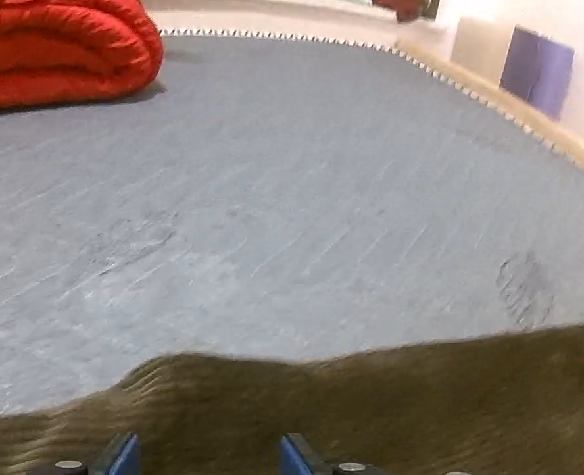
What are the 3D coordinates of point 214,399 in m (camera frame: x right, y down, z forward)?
(-0.039, 0.083, 0.239)

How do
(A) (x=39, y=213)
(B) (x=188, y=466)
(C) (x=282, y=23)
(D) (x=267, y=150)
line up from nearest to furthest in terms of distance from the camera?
(B) (x=188, y=466), (A) (x=39, y=213), (D) (x=267, y=150), (C) (x=282, y=23)

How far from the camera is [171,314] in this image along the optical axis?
0.36m

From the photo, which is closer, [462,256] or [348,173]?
[462,256]

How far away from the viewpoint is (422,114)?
95.2 centimetres

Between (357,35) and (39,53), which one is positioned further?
(357,35)

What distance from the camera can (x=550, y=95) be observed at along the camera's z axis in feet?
4.28

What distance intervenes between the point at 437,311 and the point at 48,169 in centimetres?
45.9

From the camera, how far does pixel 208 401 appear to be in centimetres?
23.7

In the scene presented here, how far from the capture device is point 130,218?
0.47 metres

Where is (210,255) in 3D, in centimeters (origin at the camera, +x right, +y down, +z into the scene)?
(-7.3, 1.6, 43.7)

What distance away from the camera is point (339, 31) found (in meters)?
1.42

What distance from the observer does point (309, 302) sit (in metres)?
0.41

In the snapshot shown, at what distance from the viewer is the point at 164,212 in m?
0.49

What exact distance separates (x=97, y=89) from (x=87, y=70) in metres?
0.04

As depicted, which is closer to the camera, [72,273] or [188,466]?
[188,466]

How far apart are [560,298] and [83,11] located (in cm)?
72.7

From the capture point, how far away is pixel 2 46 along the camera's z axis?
609 mm

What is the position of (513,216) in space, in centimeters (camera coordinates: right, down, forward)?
(31.3, -4.1, 64.4)

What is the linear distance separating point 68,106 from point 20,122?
0.09m

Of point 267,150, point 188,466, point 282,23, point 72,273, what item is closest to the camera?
point 188,466

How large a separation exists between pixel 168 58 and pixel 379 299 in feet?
2.68

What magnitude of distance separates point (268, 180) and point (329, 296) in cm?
21.0
